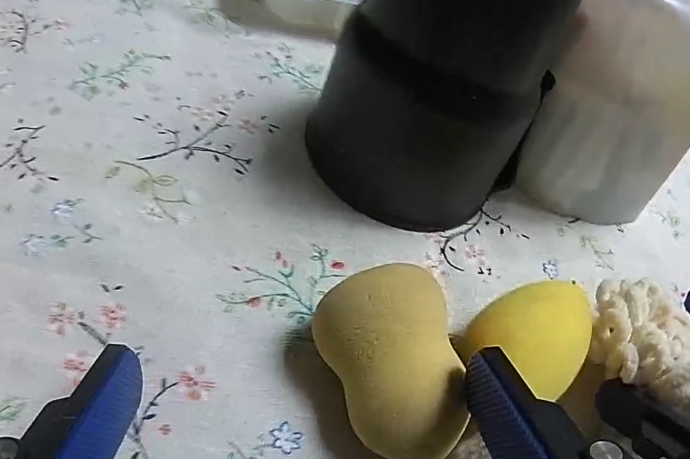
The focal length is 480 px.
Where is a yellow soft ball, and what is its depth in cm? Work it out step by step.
Pixel: (380, 330)
Edge pixels: (343, 386), (453, 349)
Size in pixels = √((453 − 343)² + (386 − 349)²) = 116 px
True size ≈ 3.1 cm
Distance from the camera = focal length × true size ÷ size in pixels = 480 × 3.1 ÷ 116 = 12.8 cm
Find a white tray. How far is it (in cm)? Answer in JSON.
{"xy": [311, 6], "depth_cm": 23.8}
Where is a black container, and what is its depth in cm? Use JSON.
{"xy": [427, 105], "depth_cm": 14.6}
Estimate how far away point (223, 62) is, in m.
0.226
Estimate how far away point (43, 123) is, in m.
0.181
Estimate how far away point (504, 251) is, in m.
0.187
